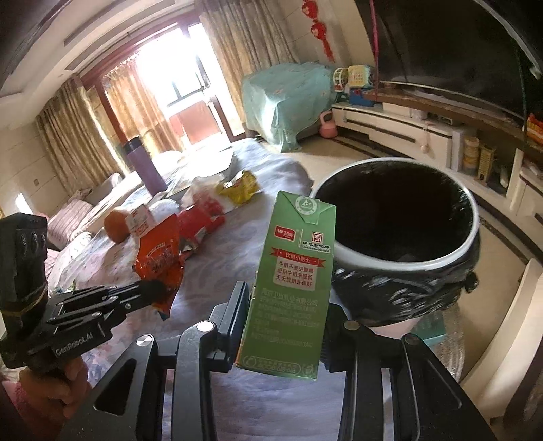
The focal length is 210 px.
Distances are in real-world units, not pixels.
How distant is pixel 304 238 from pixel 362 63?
194.3 centimetres

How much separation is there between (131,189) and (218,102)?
1.520 metres

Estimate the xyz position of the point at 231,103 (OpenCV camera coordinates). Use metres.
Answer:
(-0.536, -1.607, 2.200)

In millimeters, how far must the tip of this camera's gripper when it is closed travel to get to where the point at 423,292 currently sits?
118

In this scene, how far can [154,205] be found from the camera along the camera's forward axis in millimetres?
352

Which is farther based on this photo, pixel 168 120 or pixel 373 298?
pixel 168 120

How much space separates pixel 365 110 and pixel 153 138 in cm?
339.1

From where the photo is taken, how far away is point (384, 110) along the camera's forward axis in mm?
1056

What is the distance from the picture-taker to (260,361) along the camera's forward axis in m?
0.078

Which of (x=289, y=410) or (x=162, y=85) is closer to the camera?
(x=289, y=410)

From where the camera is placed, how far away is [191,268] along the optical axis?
0.827 ft

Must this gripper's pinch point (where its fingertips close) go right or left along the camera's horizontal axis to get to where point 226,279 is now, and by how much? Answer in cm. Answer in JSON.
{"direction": "left", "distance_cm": 5.4}

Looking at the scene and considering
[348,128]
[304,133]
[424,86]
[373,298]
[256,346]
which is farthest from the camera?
[304,133]

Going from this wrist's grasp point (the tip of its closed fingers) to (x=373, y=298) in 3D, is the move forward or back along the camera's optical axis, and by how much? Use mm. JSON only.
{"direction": "forward", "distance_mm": 25}

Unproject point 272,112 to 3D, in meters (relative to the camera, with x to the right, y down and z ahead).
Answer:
(-0.026, -1.051, 1.607)

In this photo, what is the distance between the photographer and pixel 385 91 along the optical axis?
1018mm

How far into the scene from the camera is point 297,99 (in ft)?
4.945

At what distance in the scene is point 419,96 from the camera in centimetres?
79.8

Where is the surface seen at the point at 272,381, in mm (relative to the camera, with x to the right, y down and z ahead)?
(-2, 109, 126)

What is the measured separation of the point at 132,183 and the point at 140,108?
2.123 meters

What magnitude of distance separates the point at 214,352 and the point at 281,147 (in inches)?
74.11

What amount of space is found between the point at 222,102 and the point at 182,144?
1.461 metres

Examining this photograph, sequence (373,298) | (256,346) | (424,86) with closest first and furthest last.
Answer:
1. (256,346)
2. (373,298)
3. (424,86)

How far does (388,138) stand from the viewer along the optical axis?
1128 mm

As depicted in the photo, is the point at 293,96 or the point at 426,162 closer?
the point at 426,162

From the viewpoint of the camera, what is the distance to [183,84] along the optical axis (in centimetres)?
268.4

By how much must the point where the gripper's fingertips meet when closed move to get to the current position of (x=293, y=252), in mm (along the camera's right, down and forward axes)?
(8, -27, -23)
